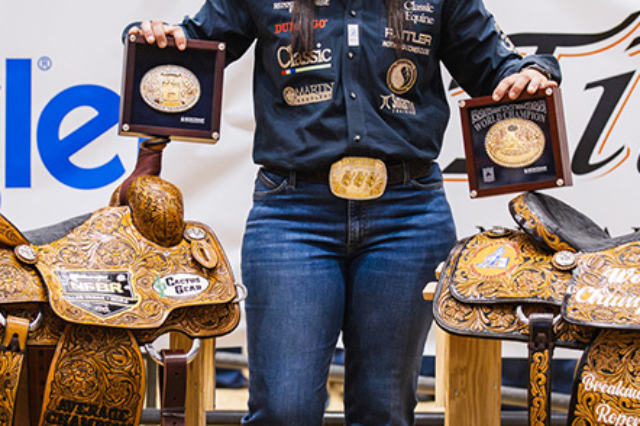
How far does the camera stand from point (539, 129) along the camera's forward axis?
5.81m

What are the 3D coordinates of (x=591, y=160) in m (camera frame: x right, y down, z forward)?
(0.85, -0.17, 8.72)

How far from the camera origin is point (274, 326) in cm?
603

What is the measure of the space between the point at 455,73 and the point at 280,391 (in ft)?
3.00

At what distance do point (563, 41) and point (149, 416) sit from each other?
69.3 inches

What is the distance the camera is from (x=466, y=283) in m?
5.69

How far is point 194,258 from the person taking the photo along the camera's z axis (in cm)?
596

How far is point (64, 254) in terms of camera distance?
5.78 metres

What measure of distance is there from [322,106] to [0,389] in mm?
1026

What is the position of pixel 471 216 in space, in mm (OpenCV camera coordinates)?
(481, 12, 8851)

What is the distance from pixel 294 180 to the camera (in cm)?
610

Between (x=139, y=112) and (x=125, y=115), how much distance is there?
1.7 inches

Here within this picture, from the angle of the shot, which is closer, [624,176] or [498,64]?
[498,64]

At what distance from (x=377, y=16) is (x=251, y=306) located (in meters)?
0.70

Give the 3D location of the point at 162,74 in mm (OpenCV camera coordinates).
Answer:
(-336, -296, 5960)

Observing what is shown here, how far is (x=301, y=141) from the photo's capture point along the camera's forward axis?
237 inches

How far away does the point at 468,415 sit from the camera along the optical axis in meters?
6.09

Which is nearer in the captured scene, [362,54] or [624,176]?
[362,54]

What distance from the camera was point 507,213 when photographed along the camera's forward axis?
8.86 metres

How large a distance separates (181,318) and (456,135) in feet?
10.1
